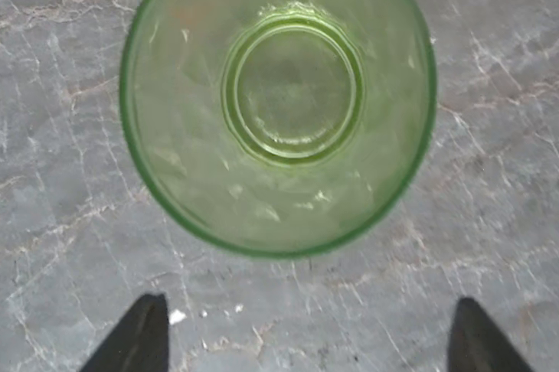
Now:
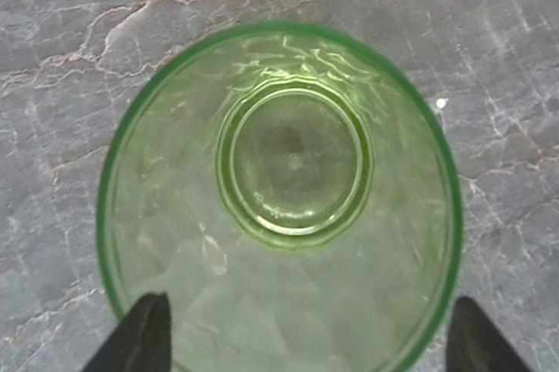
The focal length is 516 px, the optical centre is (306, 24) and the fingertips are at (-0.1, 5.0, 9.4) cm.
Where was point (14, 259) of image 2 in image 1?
[32, 177]
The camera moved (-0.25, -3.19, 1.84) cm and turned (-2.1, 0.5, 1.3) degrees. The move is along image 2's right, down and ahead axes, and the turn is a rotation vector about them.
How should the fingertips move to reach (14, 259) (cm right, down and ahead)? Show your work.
Match in image 1: (32, 177)
Lens distortion: small
Corrected for the turn = (32, 177) rotated by (2.1, -0.5, -1.3) degrees = (32, 163)
Disparity in y = 163 − 259 = -96 px
Pixels from centre = 163 − 24 = 139 px
Depth = (focal length × move down − pixels from centre × move ahead) ÷ disparity = (516 × (-3.19) − 139 × 1.84) ÷ (-96) = (-1646.04 − 255.76) ÷ (-96) = -1901.8 ÷ (-96) = 19.8 cm
Right of the camera ≈ -11.2 cm
Down from the camera ≈ 8.5 cm
Offset = (right, down, depth) − fingertips = (-11.2, 8.5, 19.8) − (-0.1, 5.0, 9.4) = (-11.1, 3.5, 10.4) cm
Between the fingers? no
